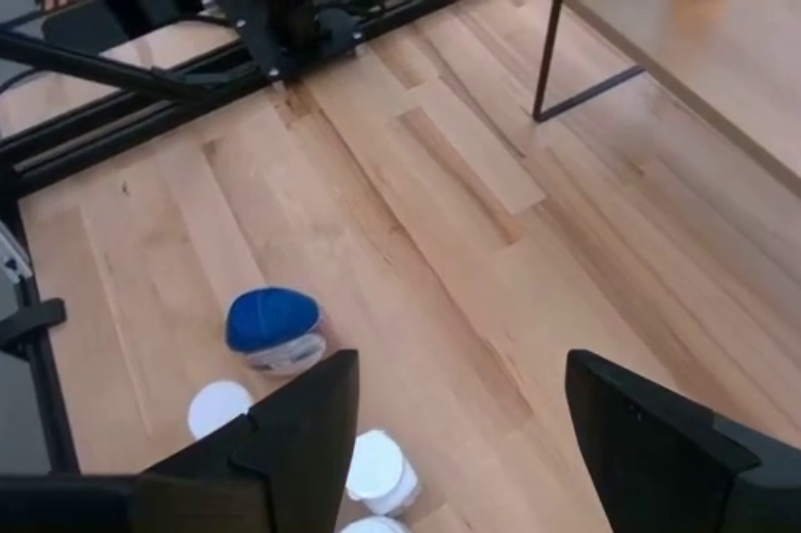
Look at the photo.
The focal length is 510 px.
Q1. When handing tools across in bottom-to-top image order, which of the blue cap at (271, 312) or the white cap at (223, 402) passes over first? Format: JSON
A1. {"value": "the white cap"}

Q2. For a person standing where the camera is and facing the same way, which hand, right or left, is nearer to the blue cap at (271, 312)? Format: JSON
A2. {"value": "left"}

